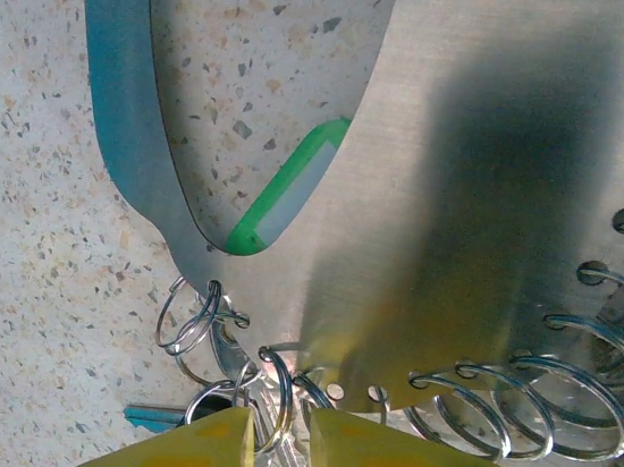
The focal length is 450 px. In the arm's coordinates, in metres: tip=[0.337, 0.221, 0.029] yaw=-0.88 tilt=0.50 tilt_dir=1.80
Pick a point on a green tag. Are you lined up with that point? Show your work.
Green tag: at (285, 193)
Going straight down, the gripper lands at: (305, 400)
Offset right in the picture ≈ -0.007 m
Offset up in the picture ≈ 0.047 m
Picture right, in the arm's axes = (cos(yaw), sin(yaw)) = (cos(-0.88), sin(-0.88)) = (0.637, -0.771)
Picture up, in the arm's axes = (-sin(yaw), cos(yaw)) = (0.771, 0.637)
Move = offset right × picture right + offset up × picture up = -0.007 × (0.637, -0.771) + 0.047 × (0.771, 0.637) = (0.032, 0.035) m
Goal = tip + move = (0.337, 0.221) + (0.032, 0.035) = (0.369, 0.256) m
Length of the move = √(0.032² + 0.035²) = 0.047 m
Lined up (within 0.02 m)? 0.047 ≥ 0.02, so no
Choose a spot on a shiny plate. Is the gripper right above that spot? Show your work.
Shiny plate: at (455, 215)
Going straight down, the gripper lands at: (305, 400)
Offset right in the picture ≈ 0.029 m
Offset up in the picture ≈ 0.045 m
Picture right, in the arm's axes = (cos(yaw), sin(yaw)) = (cos(-0.88), sin(-0.88)) = (0.637, -0.771)
Picture up, in the arm's axes = (-sin(yaw), cos(yaw)) = (0.771, 0.637)
Move = offset right × picture right + offset up × picture up = 0.029 × (0.637, -0.771) + 0.045 × (0.771, 0.637) = (0.053, 0.006) m
Goal = tip + move = (0.337, 0.221) + (0.053, 0.006) = (0.390, 0.227) m
Length of the move = √(0.053² + 0.006²) = 0.053 m
Lined up (within 0.02 m)? 0.053 ≥ 0.02, so no
